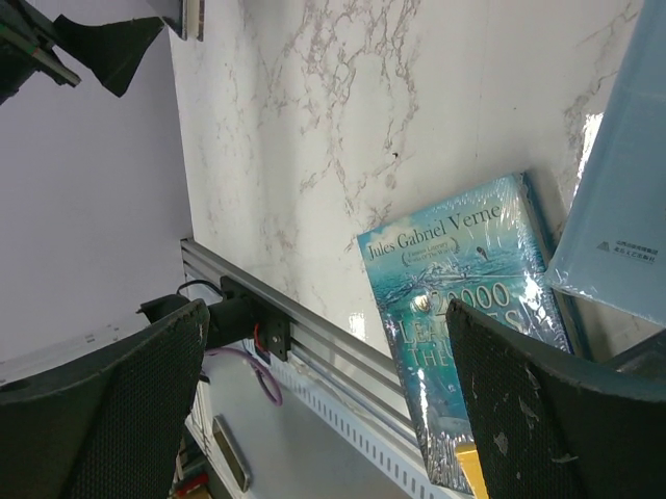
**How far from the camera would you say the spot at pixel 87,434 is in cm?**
7.5

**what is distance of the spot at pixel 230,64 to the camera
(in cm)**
52.0

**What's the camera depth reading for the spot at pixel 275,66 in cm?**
44.1

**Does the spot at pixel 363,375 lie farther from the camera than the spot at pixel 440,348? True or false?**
True

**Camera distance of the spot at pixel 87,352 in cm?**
45.5

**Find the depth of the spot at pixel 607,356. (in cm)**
23.4

